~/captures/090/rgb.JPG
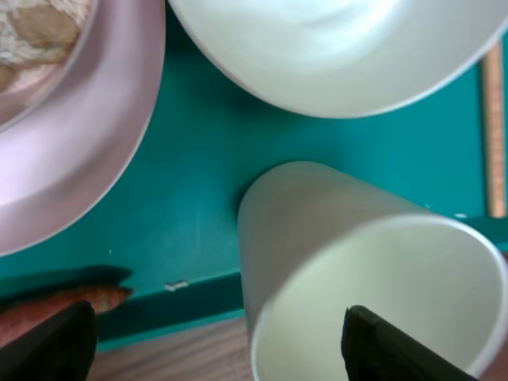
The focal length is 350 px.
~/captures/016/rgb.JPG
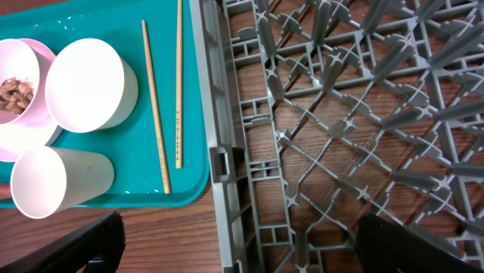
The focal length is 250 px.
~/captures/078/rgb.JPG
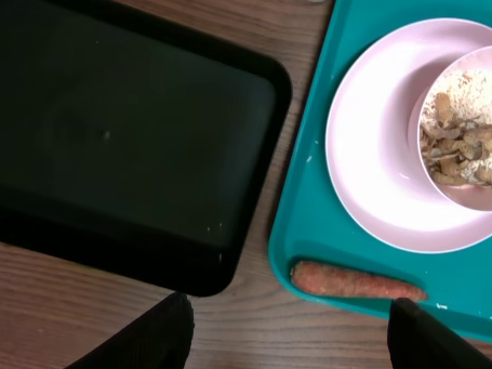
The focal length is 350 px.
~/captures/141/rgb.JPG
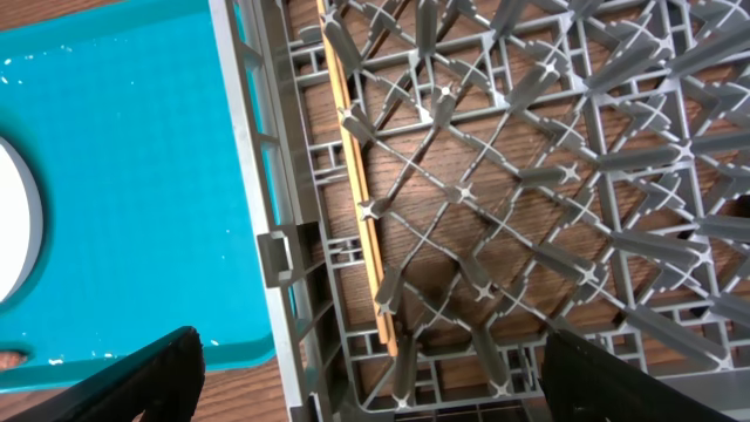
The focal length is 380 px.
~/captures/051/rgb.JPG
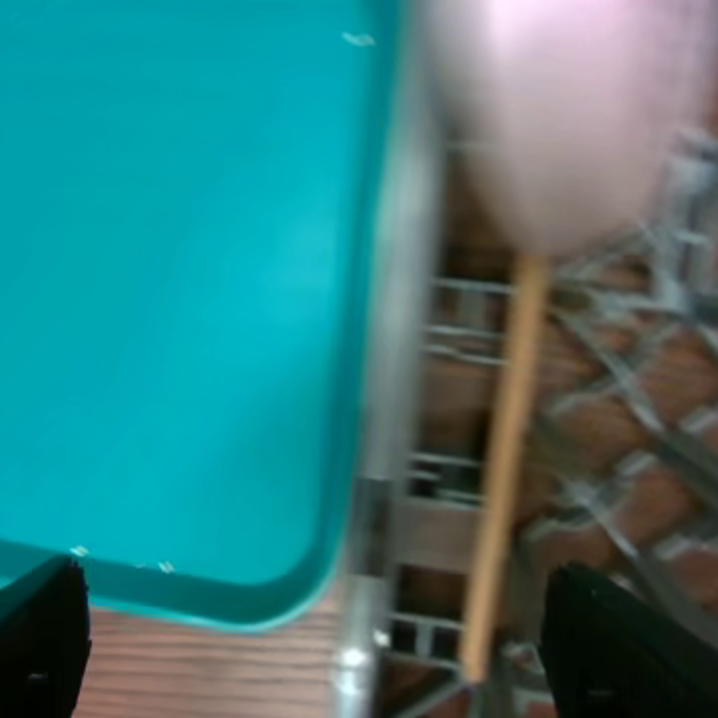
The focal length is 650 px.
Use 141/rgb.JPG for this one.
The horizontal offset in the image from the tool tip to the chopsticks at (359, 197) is 10 millimeters to the left.
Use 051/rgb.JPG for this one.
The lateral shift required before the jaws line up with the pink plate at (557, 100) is 39 millimeters to the right.
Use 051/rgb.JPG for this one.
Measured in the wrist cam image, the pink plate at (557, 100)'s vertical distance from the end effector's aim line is 66 millimeters up.
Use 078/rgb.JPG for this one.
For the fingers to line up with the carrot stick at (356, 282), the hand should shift 54 millimeters to the right.
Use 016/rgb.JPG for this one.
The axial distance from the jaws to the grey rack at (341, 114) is 191 millimeters.
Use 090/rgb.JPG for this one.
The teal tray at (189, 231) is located 81 millimeters from the end effector's fingertips.
